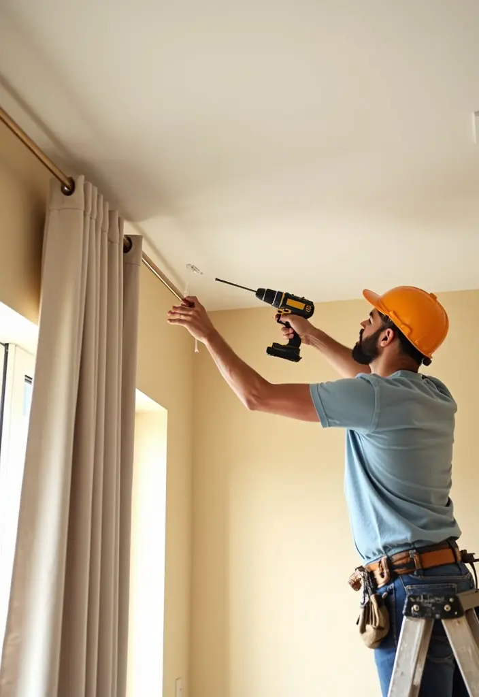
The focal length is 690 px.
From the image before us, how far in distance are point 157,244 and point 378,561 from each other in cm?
155

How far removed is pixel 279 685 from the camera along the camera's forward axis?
289 centimetres

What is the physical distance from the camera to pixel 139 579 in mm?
2799

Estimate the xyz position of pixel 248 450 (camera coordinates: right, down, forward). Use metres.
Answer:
(0.04, 0.48, 3.24)

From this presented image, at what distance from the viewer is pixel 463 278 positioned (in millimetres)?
3123

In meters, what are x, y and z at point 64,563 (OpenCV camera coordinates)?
(-0.44, 0.54, 1.74)

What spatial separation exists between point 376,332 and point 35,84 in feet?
3.86

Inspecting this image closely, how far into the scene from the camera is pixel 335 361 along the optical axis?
8.20ft

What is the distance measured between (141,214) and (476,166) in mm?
1168

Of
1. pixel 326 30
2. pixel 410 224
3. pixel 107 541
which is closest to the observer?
pixel 326 30

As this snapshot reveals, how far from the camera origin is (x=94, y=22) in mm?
1623

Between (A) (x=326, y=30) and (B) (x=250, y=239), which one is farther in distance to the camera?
(B) (x=250, y=239)

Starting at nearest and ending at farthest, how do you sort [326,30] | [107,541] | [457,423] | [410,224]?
[326,30]
[107,541]
[410,224]
[457,423]

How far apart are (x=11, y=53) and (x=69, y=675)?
5.15ft

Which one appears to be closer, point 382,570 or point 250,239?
point 382,570

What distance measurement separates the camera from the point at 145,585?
2791 millimetres

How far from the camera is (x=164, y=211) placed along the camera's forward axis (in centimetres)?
250

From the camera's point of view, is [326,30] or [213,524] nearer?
[326,30]

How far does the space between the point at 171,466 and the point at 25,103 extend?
5.39 ft

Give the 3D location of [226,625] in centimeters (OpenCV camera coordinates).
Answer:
(-6, 121, 302)

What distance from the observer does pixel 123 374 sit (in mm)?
2312

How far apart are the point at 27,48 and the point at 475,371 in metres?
2.31

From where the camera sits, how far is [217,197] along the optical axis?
7.89 feet
